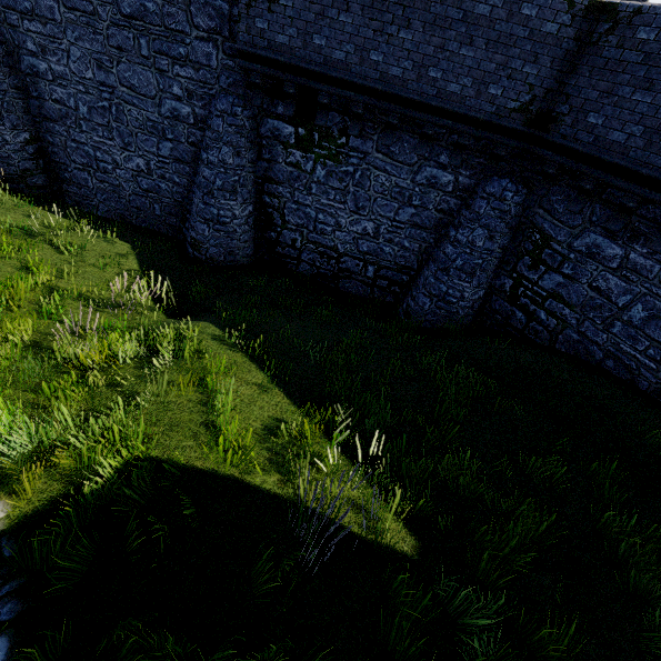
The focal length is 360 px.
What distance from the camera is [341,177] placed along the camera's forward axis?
1107 cm

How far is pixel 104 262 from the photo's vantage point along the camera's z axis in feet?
34.5

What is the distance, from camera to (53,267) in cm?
970

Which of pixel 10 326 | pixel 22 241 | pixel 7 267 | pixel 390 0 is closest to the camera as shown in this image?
pixel 10 326

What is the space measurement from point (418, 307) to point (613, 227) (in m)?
5.17

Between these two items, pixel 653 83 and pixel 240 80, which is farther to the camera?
pixel 240 80

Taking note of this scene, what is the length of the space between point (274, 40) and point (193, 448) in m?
10.0

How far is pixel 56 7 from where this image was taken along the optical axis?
1027cm

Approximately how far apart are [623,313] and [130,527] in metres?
10.5

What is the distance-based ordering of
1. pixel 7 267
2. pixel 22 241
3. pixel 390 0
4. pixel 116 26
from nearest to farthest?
1. pixel 390 0
2. pixel 7 267
3. pixel 22 241
4. pixel 116 26

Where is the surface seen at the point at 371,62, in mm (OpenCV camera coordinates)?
(1037, -6753, 8796)

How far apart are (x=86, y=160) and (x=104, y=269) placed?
550 centimetres

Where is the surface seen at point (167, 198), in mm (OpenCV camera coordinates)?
(-6035, -4895, 13055)

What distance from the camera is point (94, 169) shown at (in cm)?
1310

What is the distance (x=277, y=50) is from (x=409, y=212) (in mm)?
5684

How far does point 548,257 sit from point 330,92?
24.2 ft

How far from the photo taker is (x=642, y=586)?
492cm

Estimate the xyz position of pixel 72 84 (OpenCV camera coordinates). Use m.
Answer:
(-8.43, -8.03, 11.47)

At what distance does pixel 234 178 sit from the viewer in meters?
11.0

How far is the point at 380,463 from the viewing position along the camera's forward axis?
19.2 ft

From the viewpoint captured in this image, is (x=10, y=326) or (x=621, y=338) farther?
(x=621, y=338)

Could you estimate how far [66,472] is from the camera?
14.6 feet

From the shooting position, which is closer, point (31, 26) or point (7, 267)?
point (7, 267)
